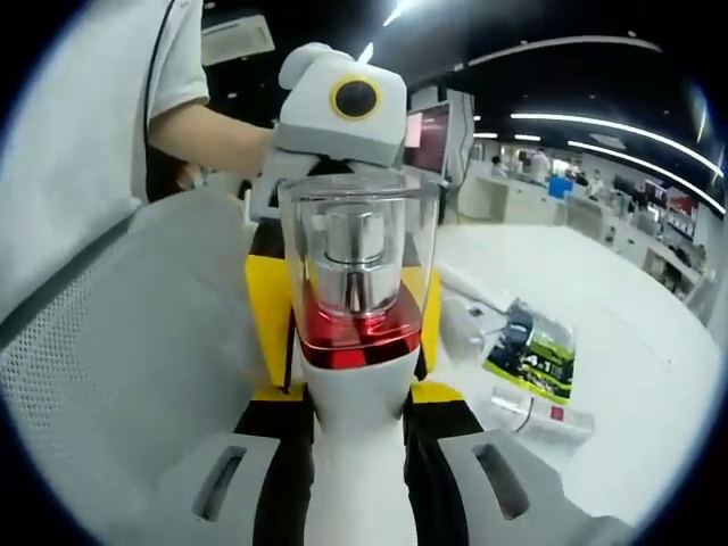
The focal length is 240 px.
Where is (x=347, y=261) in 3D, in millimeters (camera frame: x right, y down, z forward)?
(-3, -3, 59)

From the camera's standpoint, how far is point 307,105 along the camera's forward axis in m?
0.108

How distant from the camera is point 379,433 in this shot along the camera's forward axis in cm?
8.3

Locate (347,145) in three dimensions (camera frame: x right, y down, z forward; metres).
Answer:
(-0.008, -0.078, 0.130)

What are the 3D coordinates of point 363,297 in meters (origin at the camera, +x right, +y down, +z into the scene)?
(0.001, 0.006, 0.063)

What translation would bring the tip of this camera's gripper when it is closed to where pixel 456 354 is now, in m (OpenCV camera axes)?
(0.099, 0.036, 0.122)

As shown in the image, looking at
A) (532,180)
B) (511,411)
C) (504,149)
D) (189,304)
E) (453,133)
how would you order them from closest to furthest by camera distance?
(511,411), (189,304), (453,133), (532,180), (504,149)

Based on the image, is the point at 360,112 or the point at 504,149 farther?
the point at 504,149

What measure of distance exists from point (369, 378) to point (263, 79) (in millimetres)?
4882

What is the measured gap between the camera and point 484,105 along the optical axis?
3.616 metres

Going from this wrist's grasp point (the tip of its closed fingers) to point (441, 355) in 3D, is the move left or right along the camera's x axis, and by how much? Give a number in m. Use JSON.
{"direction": "right", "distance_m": 0.081}

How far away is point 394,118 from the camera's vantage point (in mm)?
120

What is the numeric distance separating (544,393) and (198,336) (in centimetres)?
36.8

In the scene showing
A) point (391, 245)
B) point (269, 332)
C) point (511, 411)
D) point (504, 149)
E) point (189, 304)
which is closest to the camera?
point (391, 245)

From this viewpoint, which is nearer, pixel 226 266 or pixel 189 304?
pixel 189 304

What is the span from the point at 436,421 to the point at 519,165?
16.892 feet

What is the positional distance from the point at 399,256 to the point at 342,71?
11.2cm

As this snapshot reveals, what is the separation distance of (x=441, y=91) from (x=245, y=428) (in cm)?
91.9

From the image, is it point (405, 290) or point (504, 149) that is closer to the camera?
point (405, 290)

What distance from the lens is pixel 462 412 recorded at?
2.78 inches

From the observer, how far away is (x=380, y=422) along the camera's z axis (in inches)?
3.18

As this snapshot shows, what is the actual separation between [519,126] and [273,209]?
5621 millimetres

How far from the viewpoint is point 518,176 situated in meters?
3.621

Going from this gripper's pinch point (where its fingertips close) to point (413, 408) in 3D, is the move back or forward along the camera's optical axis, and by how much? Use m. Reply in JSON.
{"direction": "back", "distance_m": 0.052}

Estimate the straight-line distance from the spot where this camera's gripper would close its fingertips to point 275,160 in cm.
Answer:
14.0

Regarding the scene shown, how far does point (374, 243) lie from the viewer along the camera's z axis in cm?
5.9

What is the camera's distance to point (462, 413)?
0.070 meters
